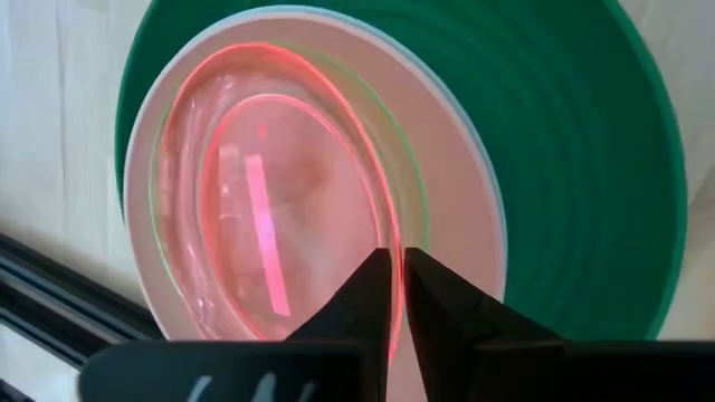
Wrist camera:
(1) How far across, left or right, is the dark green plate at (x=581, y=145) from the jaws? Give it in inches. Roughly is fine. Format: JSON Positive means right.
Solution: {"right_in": 3}
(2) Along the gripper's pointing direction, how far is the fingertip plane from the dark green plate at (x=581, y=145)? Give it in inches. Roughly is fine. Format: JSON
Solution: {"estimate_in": 1}
